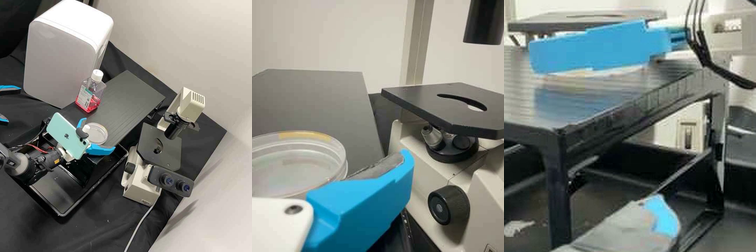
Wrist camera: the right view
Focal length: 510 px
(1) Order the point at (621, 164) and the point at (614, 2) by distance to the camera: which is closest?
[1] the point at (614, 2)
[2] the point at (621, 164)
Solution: 2
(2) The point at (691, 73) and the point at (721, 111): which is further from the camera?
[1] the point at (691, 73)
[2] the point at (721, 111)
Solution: 2
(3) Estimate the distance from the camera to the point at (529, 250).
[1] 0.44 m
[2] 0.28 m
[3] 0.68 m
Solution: 1
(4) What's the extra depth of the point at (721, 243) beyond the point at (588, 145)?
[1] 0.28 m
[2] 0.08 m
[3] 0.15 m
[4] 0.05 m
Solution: 3
